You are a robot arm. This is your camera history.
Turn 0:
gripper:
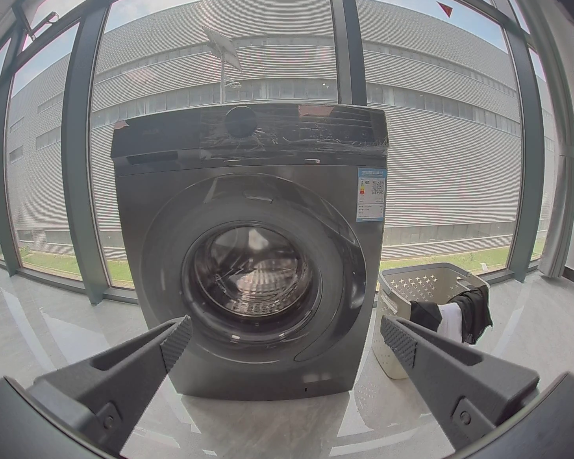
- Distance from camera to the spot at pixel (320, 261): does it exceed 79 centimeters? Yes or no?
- No
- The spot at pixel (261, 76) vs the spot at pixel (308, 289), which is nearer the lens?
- The spot at pixel (308, 289)
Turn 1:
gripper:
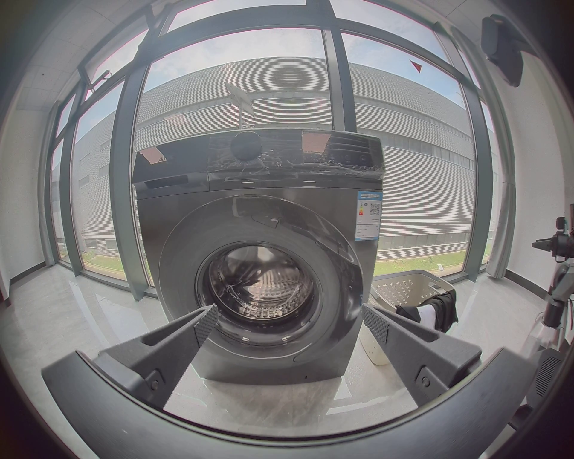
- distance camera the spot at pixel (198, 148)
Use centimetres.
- 26.7 centimeters
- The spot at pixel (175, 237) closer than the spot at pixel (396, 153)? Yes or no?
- Yes
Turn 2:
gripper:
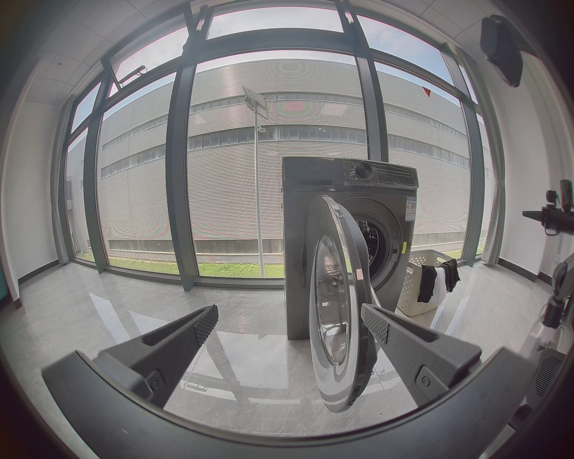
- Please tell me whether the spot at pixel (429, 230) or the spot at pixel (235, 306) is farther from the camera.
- The spot at pixel (429, 230)
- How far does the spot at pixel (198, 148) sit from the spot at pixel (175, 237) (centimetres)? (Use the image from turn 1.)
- 18.9 centimeters
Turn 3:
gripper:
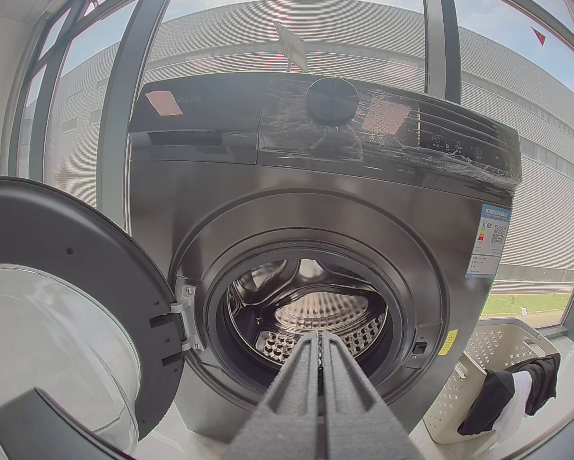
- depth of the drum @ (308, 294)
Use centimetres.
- 59.8 centimeters
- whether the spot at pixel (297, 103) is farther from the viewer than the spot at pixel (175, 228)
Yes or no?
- No
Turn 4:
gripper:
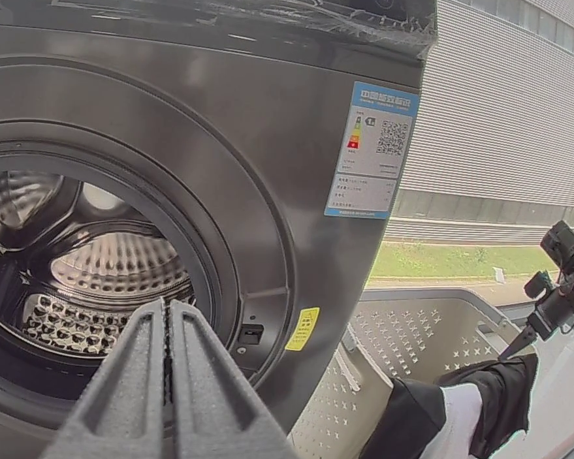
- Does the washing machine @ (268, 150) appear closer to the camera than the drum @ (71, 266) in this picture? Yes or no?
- Yes
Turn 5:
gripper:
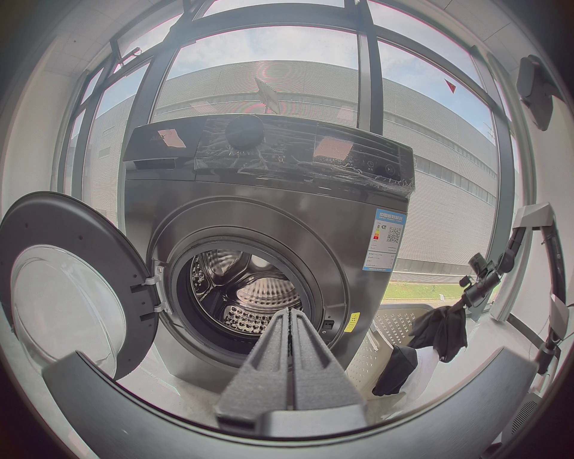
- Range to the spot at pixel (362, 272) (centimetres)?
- 25.4 centimeters
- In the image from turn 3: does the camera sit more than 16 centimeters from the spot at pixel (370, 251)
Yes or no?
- Yes
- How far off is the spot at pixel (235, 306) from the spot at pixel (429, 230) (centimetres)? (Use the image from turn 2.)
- 175.1 centimeters
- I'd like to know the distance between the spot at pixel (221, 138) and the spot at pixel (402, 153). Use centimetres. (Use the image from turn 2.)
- 140.8 centimeters
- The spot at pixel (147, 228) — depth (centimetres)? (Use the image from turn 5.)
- 25.5 centimeters
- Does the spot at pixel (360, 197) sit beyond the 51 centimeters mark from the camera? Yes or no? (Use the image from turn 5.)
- No
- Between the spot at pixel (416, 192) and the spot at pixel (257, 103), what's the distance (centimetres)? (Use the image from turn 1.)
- 124.5 centimeters
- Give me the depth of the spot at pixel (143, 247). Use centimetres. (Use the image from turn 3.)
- 30.1 centimeters
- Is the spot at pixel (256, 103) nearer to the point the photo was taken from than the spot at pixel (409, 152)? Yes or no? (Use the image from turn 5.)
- No
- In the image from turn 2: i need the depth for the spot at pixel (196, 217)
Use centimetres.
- 112.4 centimeters
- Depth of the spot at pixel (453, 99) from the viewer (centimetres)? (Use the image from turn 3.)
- 47.9 centimeters
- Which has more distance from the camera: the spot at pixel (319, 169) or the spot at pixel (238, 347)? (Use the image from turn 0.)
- The spot at pixel (238, 347)
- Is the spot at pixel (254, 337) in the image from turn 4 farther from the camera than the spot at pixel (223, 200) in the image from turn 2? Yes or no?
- No
